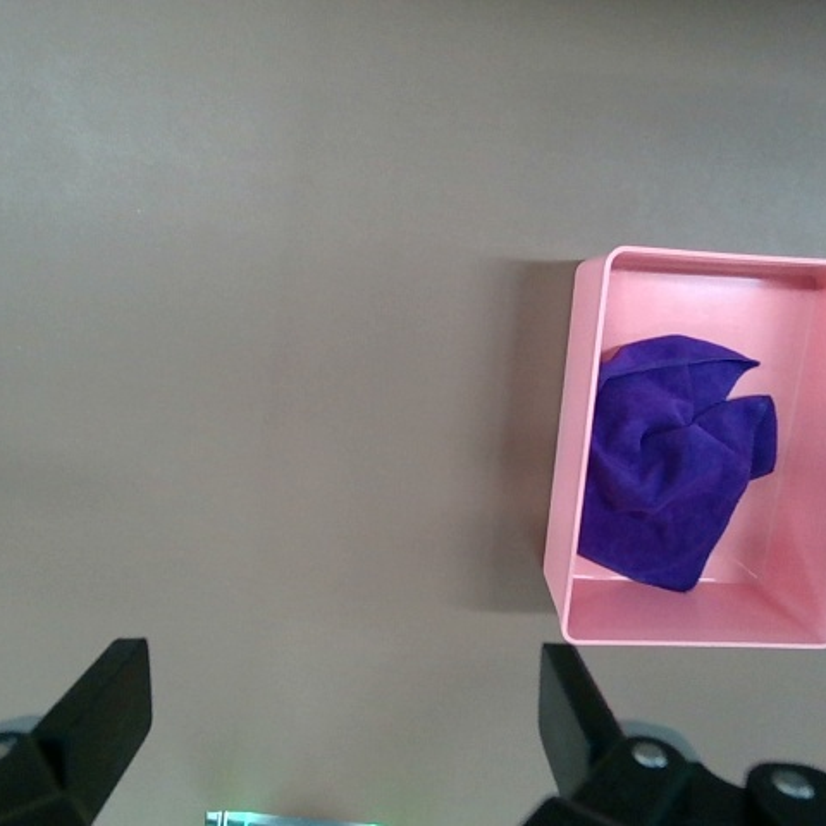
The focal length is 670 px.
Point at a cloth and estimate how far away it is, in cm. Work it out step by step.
Position in the image: (677, 451)
Edges: (665, 587), (697, 340)
Span in pixels = √((697 - 665)² + (587 - 340)²) = 249 px
Real span ≈ 23.8 cm
Distance from the camera = focal length · real span / span in pixels = 670 · 23.8 / 249 = 64.0 cm
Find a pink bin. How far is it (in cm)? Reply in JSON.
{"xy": [823, 326], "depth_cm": 58.9}
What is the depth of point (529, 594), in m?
0.649
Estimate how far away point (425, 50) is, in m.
0.539
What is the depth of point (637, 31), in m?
0.542
